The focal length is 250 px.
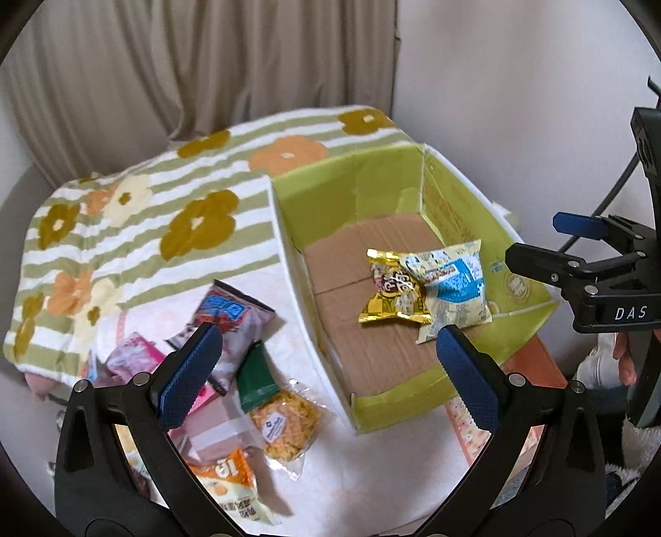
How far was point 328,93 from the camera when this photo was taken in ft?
3.963

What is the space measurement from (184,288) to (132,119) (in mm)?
1030

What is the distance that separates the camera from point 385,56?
3.380 feet

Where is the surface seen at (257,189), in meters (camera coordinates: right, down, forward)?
(-0.242, -0.219, 0.814)

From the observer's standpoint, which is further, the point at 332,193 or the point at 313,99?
the point at 313,99

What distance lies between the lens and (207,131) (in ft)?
3.481

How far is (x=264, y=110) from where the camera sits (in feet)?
3.703

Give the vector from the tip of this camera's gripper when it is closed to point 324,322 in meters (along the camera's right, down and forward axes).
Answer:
(-0.006, 0.053, 0.195)

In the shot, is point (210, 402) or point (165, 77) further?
point (165, 77)

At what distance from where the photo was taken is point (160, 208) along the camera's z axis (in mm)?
792

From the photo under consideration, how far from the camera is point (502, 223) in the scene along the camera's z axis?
0.250m

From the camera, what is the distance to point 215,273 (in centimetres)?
61.4

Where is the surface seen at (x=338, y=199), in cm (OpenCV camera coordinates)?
(1.2, -7.9, 35.8)

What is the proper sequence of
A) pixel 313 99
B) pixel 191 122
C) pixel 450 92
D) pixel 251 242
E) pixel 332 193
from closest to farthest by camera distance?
pixel 332 193 < pixel 251 242 < pixel 450 92 < pixel 191 122 < pixel 313 99

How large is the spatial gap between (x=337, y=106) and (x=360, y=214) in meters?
1.151

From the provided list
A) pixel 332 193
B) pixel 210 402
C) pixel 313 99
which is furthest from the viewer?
pixel 313 99

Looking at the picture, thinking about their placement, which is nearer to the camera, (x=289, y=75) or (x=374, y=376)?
(x=374, y=376)

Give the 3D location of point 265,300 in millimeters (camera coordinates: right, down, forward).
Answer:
(-96, 67, 367)

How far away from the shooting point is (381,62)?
106.7 cm

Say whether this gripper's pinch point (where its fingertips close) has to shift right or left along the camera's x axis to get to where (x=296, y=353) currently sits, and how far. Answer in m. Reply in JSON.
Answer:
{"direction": "left", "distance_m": 0.044}

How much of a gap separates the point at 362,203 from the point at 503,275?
22.7cm

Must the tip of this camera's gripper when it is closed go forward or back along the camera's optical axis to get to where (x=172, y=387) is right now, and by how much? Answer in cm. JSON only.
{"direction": "back", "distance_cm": 6.8}

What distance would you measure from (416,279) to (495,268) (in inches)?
4.36

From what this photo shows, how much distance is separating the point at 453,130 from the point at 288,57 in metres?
0.849

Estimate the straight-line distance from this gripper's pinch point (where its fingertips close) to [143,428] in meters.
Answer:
0.102

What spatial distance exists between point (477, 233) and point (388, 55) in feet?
4.154

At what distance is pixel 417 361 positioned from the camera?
287mm
